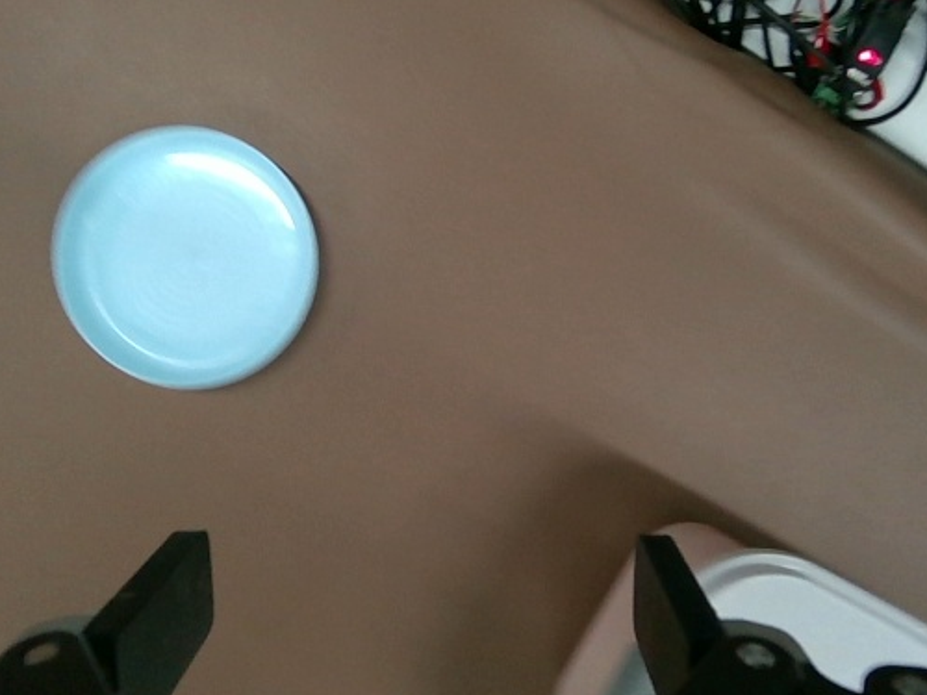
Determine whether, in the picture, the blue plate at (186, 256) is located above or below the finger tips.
Above

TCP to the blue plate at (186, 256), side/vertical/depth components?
Left 19.6 cm; up 6.4 cm; forward 36.6 cm

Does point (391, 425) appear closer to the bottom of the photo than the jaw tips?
No

